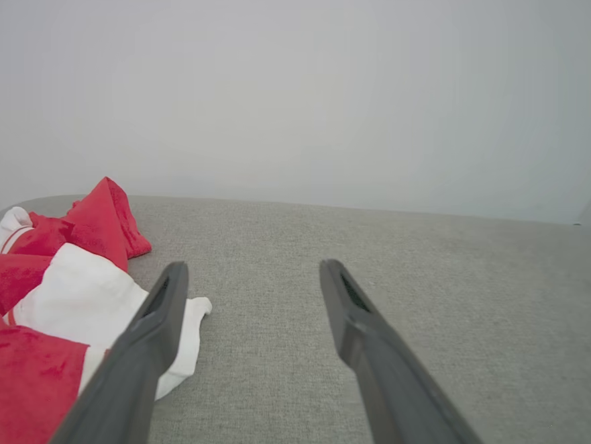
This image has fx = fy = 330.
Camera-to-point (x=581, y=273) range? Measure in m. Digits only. 0.385
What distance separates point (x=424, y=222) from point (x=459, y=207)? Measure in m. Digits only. 0.267
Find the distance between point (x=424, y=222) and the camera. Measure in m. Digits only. 0.443
